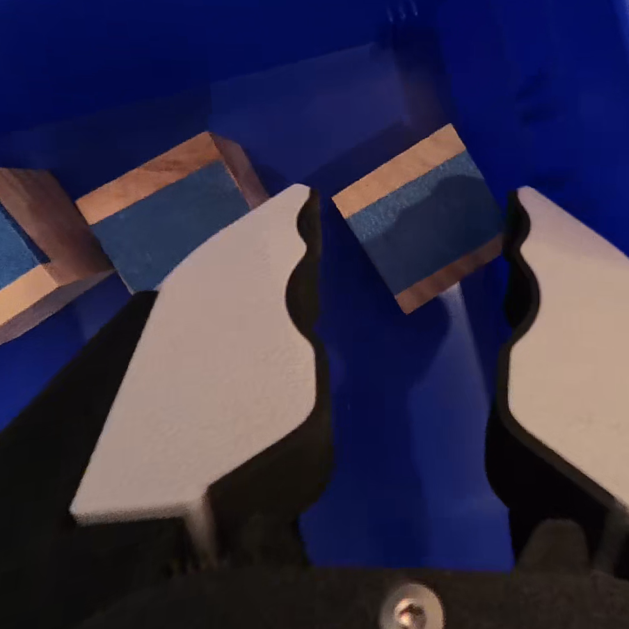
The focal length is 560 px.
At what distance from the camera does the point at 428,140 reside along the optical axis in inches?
5.68

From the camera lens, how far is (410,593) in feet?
0.183

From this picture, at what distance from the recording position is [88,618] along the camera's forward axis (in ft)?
0.204

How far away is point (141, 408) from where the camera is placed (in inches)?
3.17

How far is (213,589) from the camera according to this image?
58 mm

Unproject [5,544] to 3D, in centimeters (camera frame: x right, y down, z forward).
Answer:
(-3.0, 2.2, 6.9)

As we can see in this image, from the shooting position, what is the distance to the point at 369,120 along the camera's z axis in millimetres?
182

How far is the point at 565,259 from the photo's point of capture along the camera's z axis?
0.310 feet

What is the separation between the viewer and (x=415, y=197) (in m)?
0.148

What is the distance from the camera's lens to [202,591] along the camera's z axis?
0.059 m
